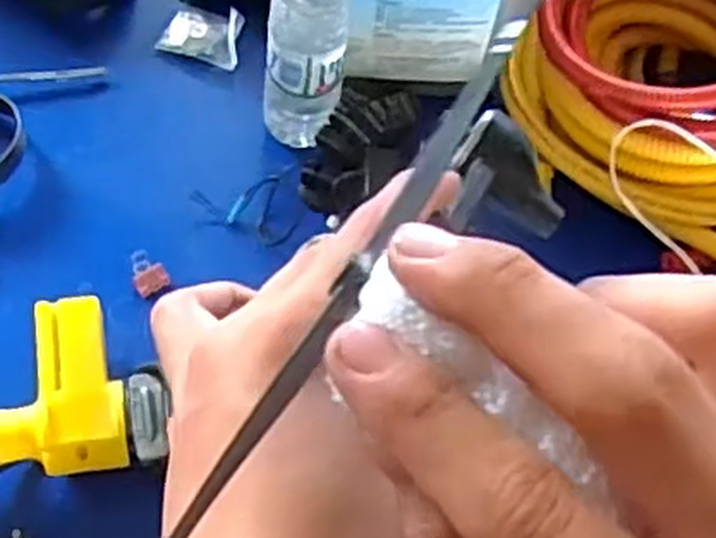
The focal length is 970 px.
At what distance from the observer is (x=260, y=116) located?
2.777 ft

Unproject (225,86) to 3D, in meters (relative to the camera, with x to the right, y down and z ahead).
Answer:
(-0.118, -0.162, 0.857)

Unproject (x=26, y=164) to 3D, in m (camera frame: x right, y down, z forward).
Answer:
(-0.278, -0.088, 0.794)

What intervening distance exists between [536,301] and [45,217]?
0.674 metres

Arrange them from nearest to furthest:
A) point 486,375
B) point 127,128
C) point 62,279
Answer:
point 486,375 < point 62,279 < point 127,128

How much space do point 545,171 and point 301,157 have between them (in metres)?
0.201

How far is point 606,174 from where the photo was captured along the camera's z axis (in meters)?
0.762

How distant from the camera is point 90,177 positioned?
80.3cm

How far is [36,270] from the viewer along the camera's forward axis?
0.750 meters

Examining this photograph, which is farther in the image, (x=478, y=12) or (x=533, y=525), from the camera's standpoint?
(x=478, y=12)

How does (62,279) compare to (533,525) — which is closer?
(533,525)

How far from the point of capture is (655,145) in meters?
0.761

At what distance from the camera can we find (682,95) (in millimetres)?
787

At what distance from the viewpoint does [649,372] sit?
6.30 inches

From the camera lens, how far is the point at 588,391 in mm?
161

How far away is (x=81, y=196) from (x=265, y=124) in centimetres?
17.1

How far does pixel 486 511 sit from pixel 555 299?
0.037 meters

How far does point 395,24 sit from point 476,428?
2.204 feet

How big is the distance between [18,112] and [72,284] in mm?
164

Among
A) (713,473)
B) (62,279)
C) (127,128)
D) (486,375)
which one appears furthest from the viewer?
(127,128)

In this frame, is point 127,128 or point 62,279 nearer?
point 62,279

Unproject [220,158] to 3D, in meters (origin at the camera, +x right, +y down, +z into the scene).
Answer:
(-0.119, -0.095, 0.831)

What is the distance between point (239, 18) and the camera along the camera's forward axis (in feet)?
2.881
